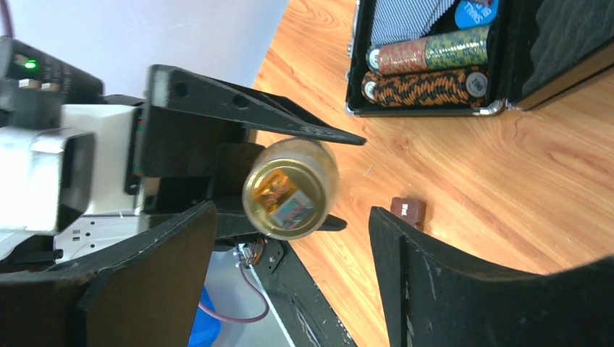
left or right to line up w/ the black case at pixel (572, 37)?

Right.

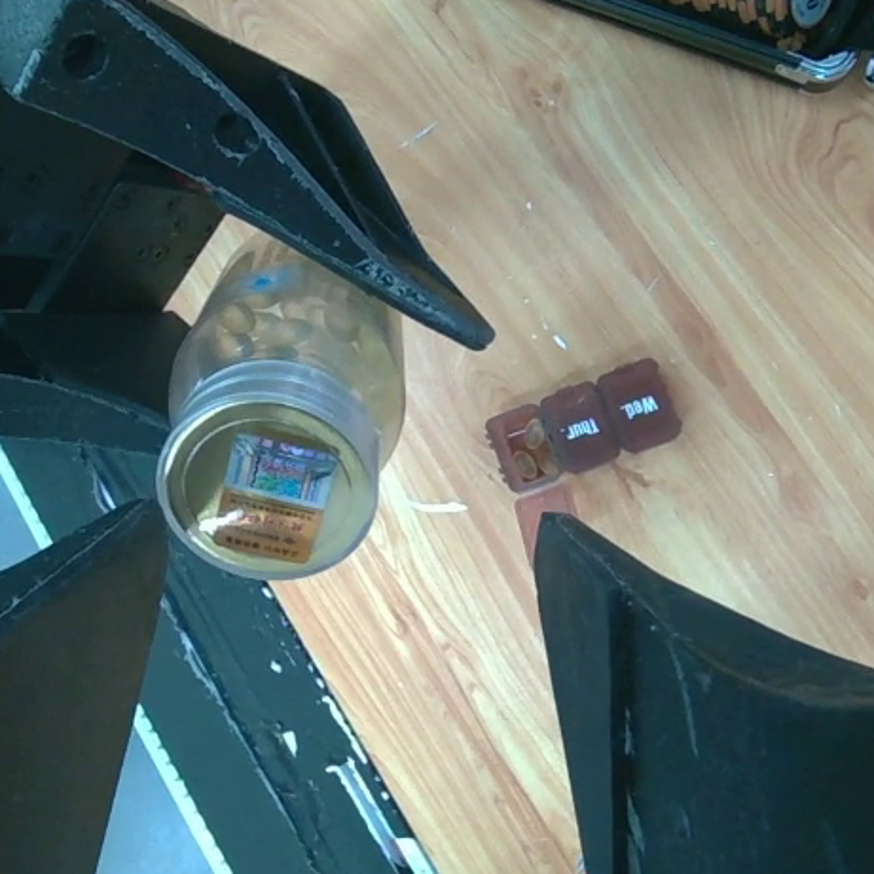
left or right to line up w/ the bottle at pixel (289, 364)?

Left.

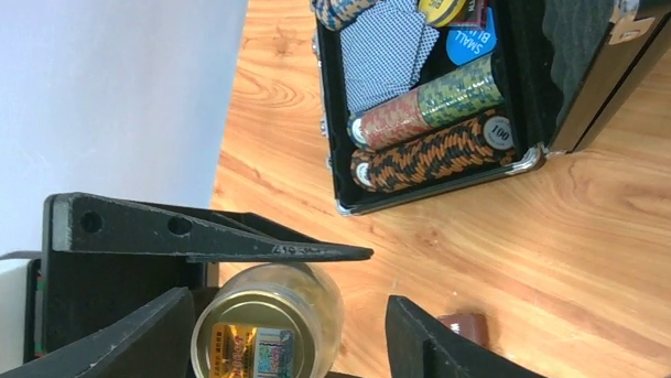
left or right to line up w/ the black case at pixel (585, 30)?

Right.

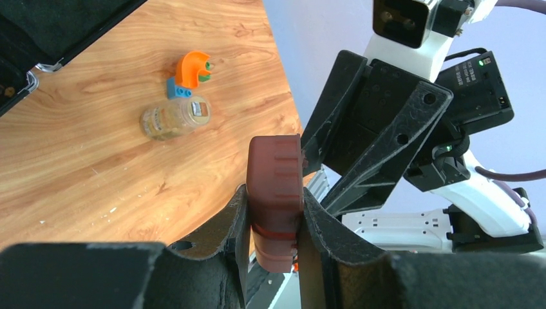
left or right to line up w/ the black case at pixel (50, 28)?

Left.

